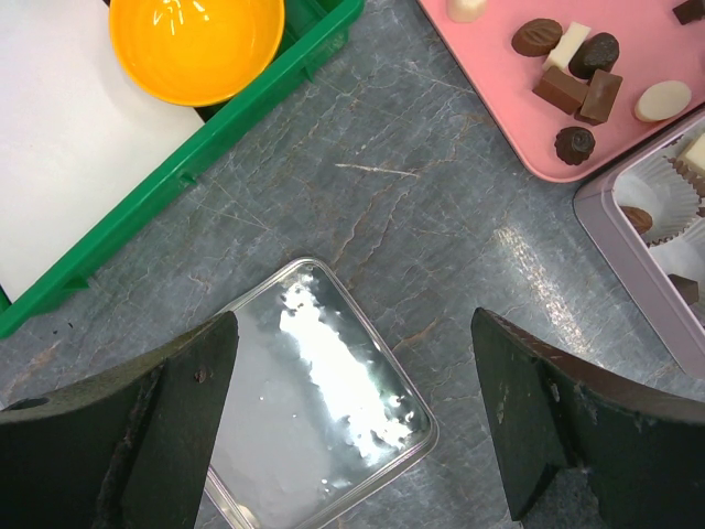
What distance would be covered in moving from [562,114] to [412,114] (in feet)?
0.383

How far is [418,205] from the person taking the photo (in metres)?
0.346

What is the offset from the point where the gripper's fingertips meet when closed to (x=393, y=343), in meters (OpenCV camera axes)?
(0.030, 0.044, 0.198)

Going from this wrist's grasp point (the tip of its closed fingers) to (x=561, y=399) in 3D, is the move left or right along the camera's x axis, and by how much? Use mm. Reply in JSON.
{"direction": "right", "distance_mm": 41}

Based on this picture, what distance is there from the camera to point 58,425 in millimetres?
61

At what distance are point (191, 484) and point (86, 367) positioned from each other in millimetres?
318

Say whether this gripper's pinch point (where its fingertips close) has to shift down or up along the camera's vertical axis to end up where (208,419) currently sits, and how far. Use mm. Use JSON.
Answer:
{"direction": "down", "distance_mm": 24}

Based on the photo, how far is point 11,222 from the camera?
0.349m

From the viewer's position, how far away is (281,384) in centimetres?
35.1

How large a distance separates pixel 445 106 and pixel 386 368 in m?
0.215

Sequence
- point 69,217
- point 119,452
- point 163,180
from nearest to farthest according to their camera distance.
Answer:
point 119,452, point 163,180, point 69,217

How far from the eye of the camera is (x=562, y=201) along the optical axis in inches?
13.36

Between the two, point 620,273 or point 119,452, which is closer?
point 119,452

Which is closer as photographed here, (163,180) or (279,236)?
(163,180)

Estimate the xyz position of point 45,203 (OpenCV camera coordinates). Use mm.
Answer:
(-256, -51, 350)

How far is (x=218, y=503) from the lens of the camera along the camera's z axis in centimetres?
35.4

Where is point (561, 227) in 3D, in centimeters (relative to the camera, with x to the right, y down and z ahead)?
(16.0, -3.0, 34.0)

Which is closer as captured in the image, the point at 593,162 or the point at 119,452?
the point at 119,452

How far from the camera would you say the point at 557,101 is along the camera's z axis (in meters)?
0.329

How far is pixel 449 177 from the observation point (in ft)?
1.130

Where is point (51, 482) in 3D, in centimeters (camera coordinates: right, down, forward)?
(-4.3, 3.1, 6.0)

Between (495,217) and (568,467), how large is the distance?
282 mm

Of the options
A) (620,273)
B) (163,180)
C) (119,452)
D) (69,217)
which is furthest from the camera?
(69,217)

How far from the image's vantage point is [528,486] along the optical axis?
10.0cm

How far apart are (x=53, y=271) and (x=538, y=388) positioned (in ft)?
1.069

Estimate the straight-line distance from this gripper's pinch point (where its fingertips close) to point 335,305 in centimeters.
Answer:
20.1

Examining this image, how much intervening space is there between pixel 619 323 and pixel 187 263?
13.81 inches
